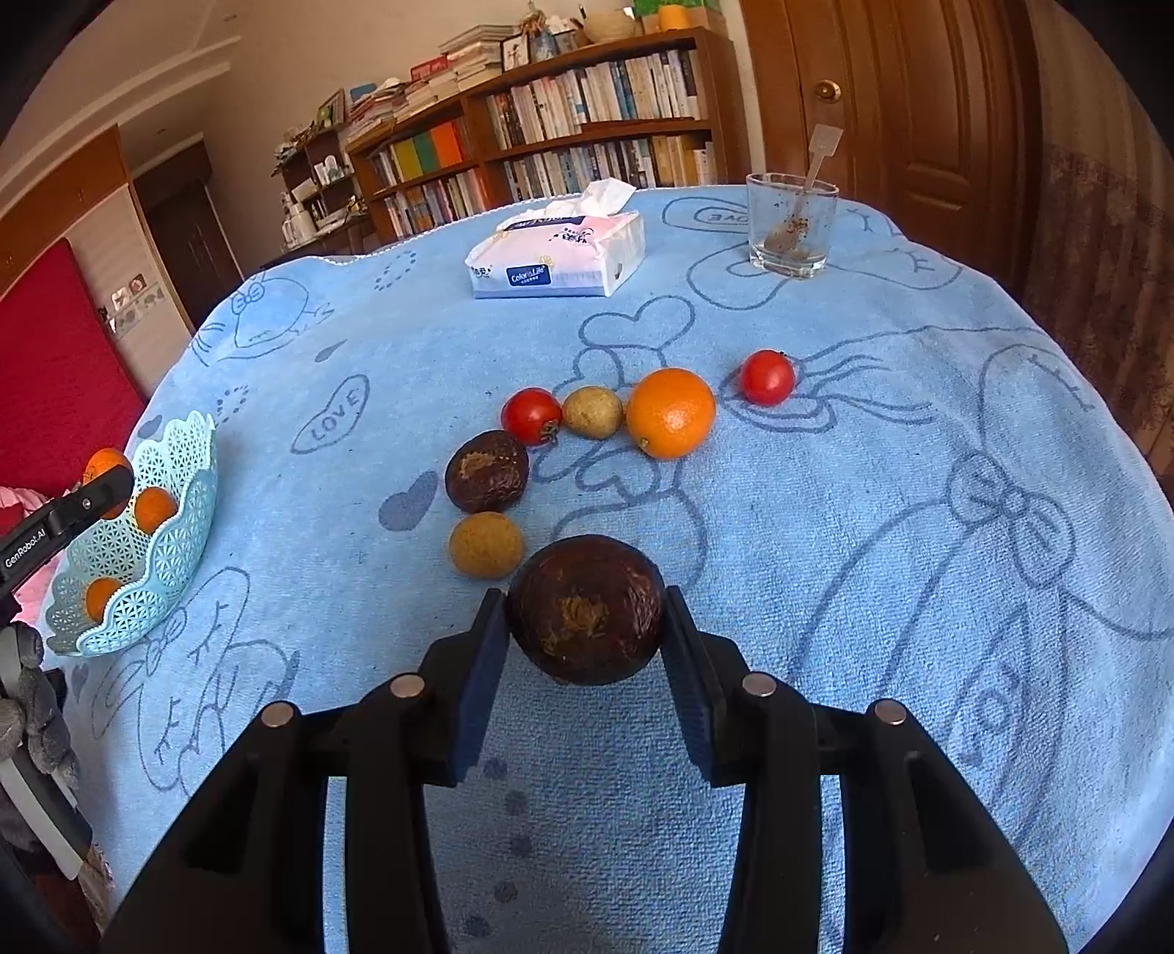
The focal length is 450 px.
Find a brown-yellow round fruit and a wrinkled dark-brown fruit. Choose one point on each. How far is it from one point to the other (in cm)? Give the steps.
Brown-yellow round fruit: at (486, 544), depth ≈ 16.3 cm
Wrinkled dark-brown fruit: at (585, 601), depth ≈ 10.4 cm
Offset across the image ≈ 3.6 cm
Depth offset = 16.3 - 10.4 = 5.9 cm
Straight-line distance = sqrt(offset across the image^2 + depth offset^2) = sqrt(3.6^2 + 5.9^2) = 6.9 cm
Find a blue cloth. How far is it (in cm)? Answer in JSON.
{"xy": [943, 528], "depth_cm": 13.9}
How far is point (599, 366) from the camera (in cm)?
25.3
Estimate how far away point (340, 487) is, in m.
0.231
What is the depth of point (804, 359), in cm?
22.5
